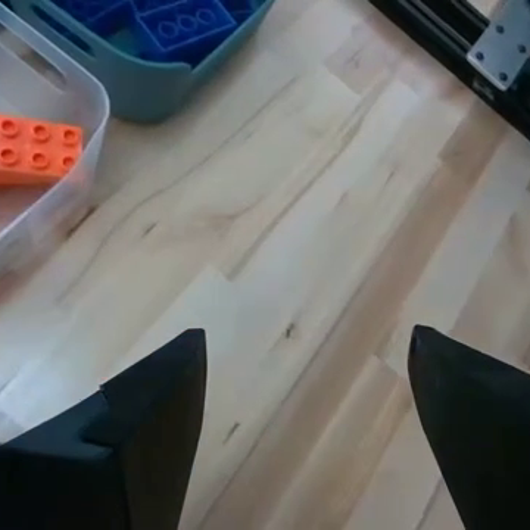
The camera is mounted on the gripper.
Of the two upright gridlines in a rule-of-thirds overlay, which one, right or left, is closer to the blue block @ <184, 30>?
Left

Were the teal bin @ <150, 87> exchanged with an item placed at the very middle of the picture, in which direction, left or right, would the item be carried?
Left

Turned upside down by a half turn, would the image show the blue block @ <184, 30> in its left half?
No

